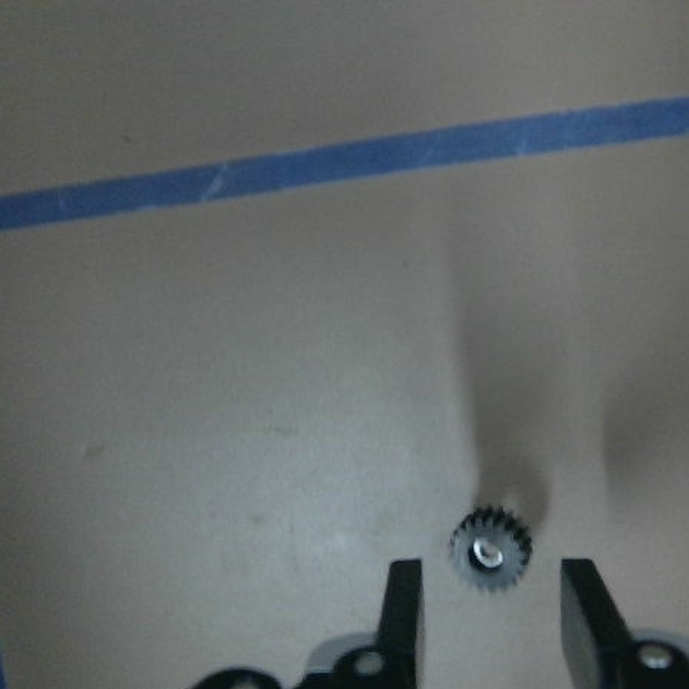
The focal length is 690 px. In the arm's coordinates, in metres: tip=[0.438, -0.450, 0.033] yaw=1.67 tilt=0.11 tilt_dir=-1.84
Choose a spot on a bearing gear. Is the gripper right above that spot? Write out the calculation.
Bearing gear: pixel (492, 549)
Spot straight below the gripper: (495, 549)
Error right in the picture ≈ -0.001 m
Error up in the picture ≈ 0.000 m
Picture right, in the arm's axes = (cos(yaw), sin(yaw)) = (cos(1.67), sin(1.67)) = (-0.099, 0.995)
Picture up, in the arm's axes = (-sin(yaw), cos(yaw)) = (-0.995, -0.099)
Move = error right × picture right + error up × picture up = -0.001 × (-0.099, 0.995) + 0.000 × (-0.995, -0.099) = (0.000, -0.001) m
Goal = tip + move = (0.438, -0.450) + (0.000, -0.001) = (0.438, -0.451) m
Length of the move = √(0.000² + (-0.001)²) = 0.001 m
Lined up (within 0.02 m)? 0.001 < 0.02, so yes
